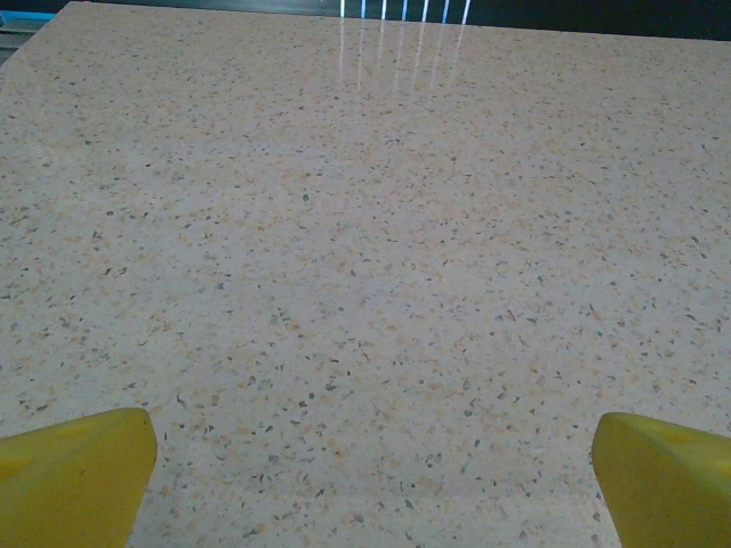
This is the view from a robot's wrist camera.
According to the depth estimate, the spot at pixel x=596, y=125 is three hundred seven millimetres from the camera.
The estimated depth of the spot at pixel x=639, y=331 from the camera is one hundred ninety-eight millimetres.
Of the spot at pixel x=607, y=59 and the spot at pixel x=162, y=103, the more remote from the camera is the spot at pixel x=607, y=59.
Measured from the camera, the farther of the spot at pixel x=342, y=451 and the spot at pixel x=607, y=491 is the spot at pixel x=342, y=451.
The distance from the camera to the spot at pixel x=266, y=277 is two hundred four millimetres.
